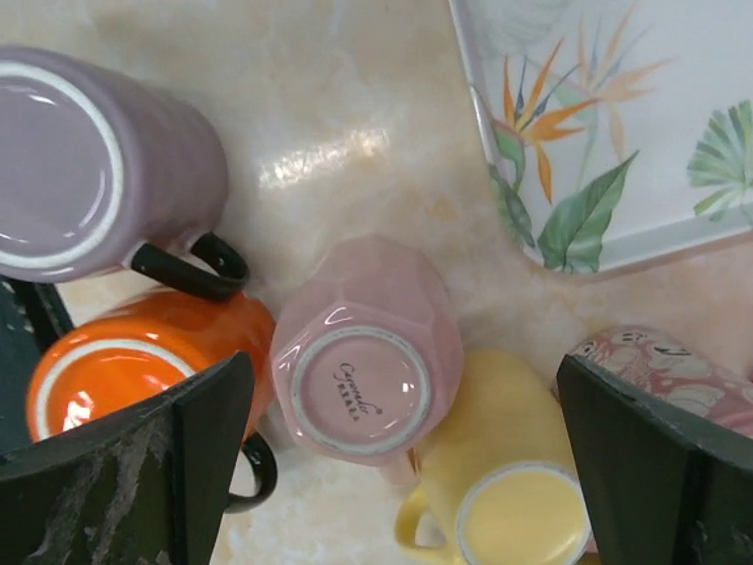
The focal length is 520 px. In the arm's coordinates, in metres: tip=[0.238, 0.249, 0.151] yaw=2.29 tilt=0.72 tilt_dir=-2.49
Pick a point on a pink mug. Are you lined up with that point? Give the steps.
Pink mug: pixel (368, 345)
Where the gripper would land if lowered straight down: (402, 346)
Gap right in the image: about -0.011 m
Gap up in the image: about 0.000 m
Image right, in the arm's axes = (cos(yaw), sin(yaw)) = (cos(2.29), sin(2.29)) = (-0.659, 0.752)
Image up, in the arm's axes = (-sin(yaw), cos(yaw)) = (-0.752, -0.659)
Move = gap right * image right + gap up * image up = -0.011 * (-0.659, 0.752) + 0.000 * (-0.752, -0.659) = (0.007, -0.008) m
New position = tip + move = (0.238, 0.249) + (0.007, -0.008) = (0.245, 0.241) m
Distance to move = sqrt(0.007^2 + (-0.008)^2) = 0.011 m
Lined up (within 0.02 m)? 0.011 < 0.02, so yes
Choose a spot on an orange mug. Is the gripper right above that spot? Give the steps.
Orange mug: pixel (159, 338)
Where the gripper would land if lowered straight down: (402, 346)
Gap right in the image: about -0.091 m
Gap up in the image: about -0.004 m
Image right, in the arm's axes = (cos(yaw), sin(yaw)) = (cos(2.29), sin(2.29)) = (-0.659, 0.752)
Image up, in the arm's axes = (-sin(yaw), cos(yaw)) = (-0.752, -0.659)
Move = gap right * image right + gap up * image up = -0.091 * (-0.659, 0.752) + (-0.004) * (-0.752, -0.659) = (0.063, -0.066) m
New position = tip + move = (0.238, 0.249) + (0.063, -0.066) = (0.301, 0.183) m
Distance to move = sqrt(0.063^2 + (-0.066)^2) = 0.091 m
Lined up (within 0.02 m)? 0.091 >= 0.02, so no
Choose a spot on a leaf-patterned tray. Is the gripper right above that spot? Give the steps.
Leaf-patterned tray: pixel (659, 112)
Where the gripper would land if lowered straight down: (402, 346)
Gap right in the image: about 0.137 m
Gap up in the image: about 0.098 m
Image right, in the arm's axes = (cos(yaw), sin(yaw)) = (cos(2.29), sin(2.29)) = (-0.659, 0.752)
Image up, in the arm's axes = (-sin(yaw), cos(yaw)) = (-0.752, -0.659)
Move = gap right * image right + gap up * image up = 0.137 * (-0.659, 0.752) + 0.098 * (-0.752, -0.659) = (-0.164, 0.038) m
New position = tip + move = (0.238, 0.249) + (-0.164, 0.038) = (0.074, 0.287) m
Distance to move = sqrt((-0.164)^2 + 0.038^2) = 0.168 m
Lined up (within 0.02 m)? 0.168 >= 0.02, so no
